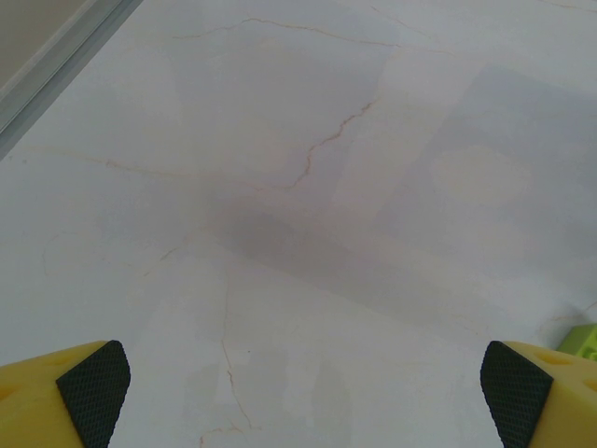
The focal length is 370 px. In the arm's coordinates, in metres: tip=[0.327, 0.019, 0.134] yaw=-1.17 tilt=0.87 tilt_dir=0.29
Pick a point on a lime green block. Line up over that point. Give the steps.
Lime green block: at (579, 343)
Spot straight below the gripper: (278, 372)
Gap right in the picture ≈ 0.173 m
Gap up in the picture ≈ 0.014 m
Picture right, in the arm's axes = (cos(yaw), sin(yaw)) = (cos(-1.17), sin(-1.17)) = (0.390, -0.921)
Picture up, in the arm's axes = (-sin(yaw), cos(yaw)) = (0.921, 0.390)
Move = gap right * picture right + gap up * picture up = 0.173 * (0.390, -0.921) + 0.014 * (0.921, 0.390) = (0.080, -0.154) m
Target = tip + move = (0.327, 0.019) + (0.080, -0.154) = (0.407, -0.135) m
Length of the move = sqrt(0.080^2 + (-0.154)^2) = 0.174 m
Lined up before the move (within 0.02 m)? 0.174 >= 0.02, so no
